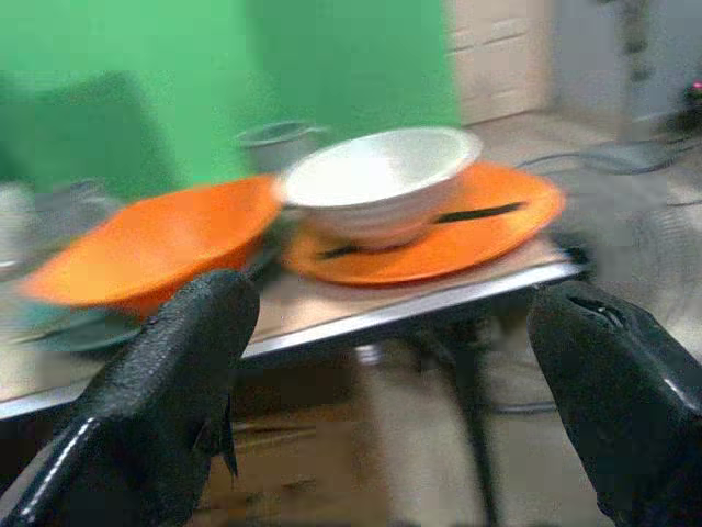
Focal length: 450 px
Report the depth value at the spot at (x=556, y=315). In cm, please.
7.8 cm.

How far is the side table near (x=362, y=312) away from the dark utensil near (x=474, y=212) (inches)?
Around 5.7 in, point to point.

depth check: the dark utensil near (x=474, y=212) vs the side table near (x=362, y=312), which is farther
The dark utensil.

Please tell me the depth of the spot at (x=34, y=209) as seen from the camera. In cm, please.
The spot at (x=34, y=209) sits about 51.7 cm away.

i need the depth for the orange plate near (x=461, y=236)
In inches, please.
Roughly 14.6 in.

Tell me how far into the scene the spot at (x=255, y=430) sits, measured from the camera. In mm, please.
Estimated at 505 mm.

